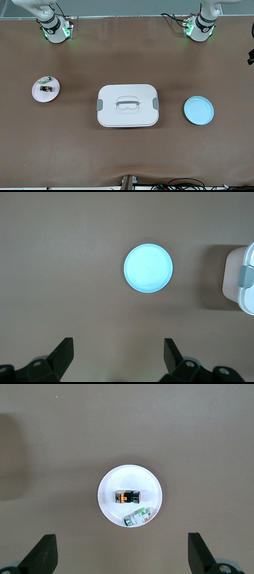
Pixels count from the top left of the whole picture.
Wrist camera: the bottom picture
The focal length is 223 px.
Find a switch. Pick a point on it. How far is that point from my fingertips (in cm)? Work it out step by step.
Where the fingertips would meet: at (122, 537), depth ≈ 16.4 cm
Switch: at (127, 497), depth ≈ 61.7 cm
Ahead = object depth - fingertip depth = 61.7 - 16.4 = 45.3 cm
Right of the fingertips ≈ -1.4 cm
Down from the fingertips ≈ 5.3 cm
Straight-line distance = sqrt(ahead^2 + right^2 + down^2) = sqrt(45.3^2 + (-1.4)^2 + 5.3^2) = 45.6 cm
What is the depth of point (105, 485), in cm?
64.5
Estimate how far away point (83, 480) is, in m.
0.65
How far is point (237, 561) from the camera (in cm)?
66.3
